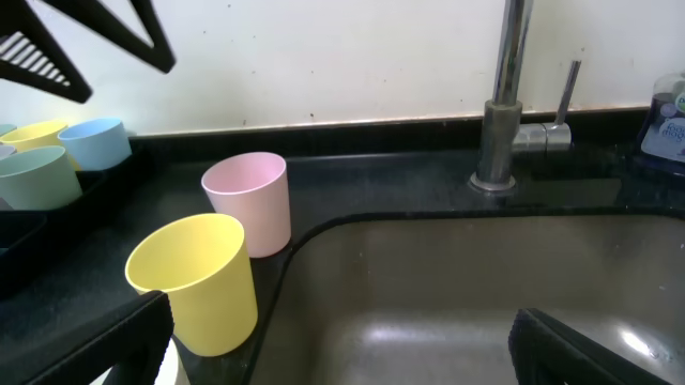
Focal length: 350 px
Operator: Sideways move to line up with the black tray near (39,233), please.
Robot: 30.4 cm left.
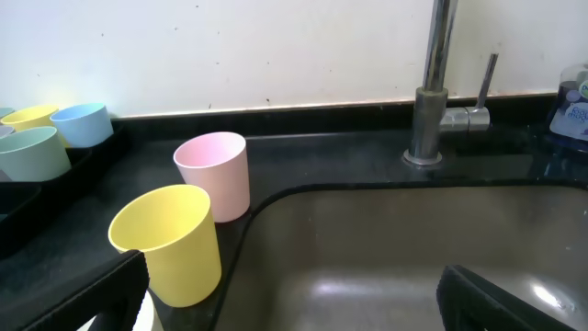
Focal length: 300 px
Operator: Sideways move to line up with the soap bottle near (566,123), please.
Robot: 32.2 cm right.
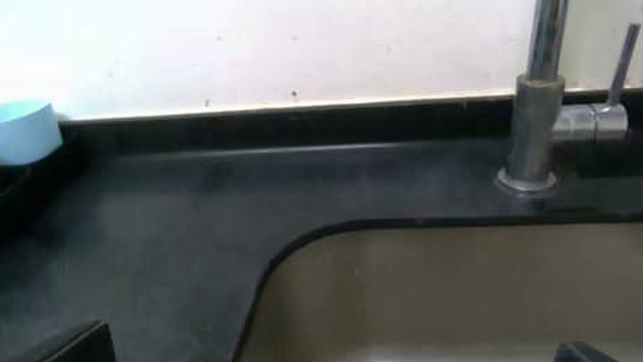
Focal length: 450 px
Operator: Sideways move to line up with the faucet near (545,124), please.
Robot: 15.1 cm right.
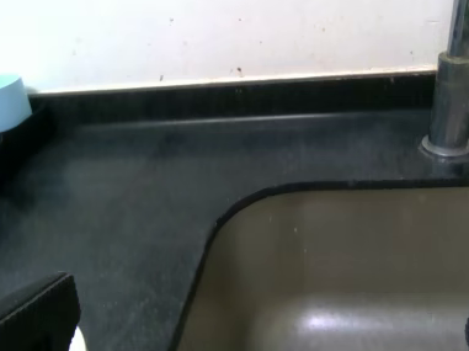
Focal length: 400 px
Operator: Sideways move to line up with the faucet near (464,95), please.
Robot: 15.0 cm right.
